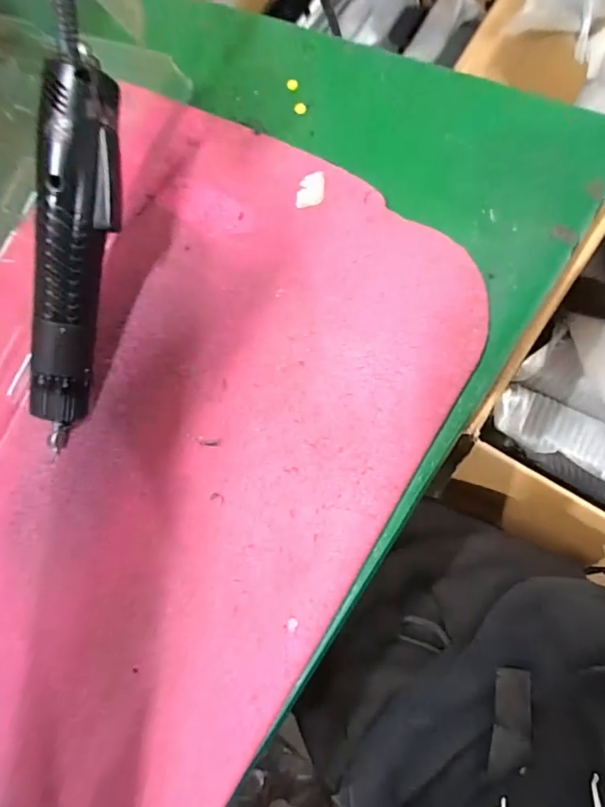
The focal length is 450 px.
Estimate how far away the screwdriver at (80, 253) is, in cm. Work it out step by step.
Opposite edges: (82, 52), (69, 435)
True size parallel to the image plane ~ 22.1 cm
Size in the image = sqrt((82 - 69)**2 + (435 - 52)**2) = 383 px
Distance from the camera = focal length * true size / size in the image = 450 * 22.1 / 383 = 26.0 cm
